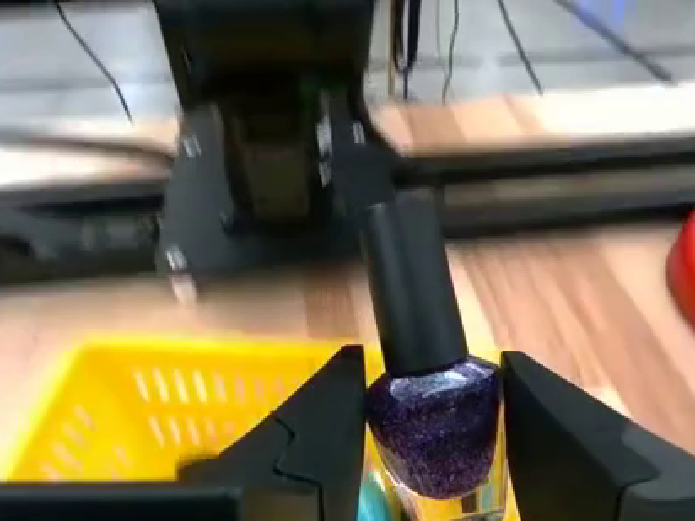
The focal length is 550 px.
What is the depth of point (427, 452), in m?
0.09
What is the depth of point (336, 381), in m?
0.09
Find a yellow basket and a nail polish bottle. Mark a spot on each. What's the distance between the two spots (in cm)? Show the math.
Yellow basket: at (154, 400), depth ≈ 19.5 cm
Nail polish bottle: at (436, 395), depth ≈ 9.0 cm
Gap across the image ≈ 9.4 cm
Depth gap = 19.5 - 9.0 = 10.5 cm
Total distance = sqrt(gap across the image^2 + depth gap^2) = sqrt(9.4^2 + 10.5^2) = 14.1 cm
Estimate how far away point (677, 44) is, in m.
2.82
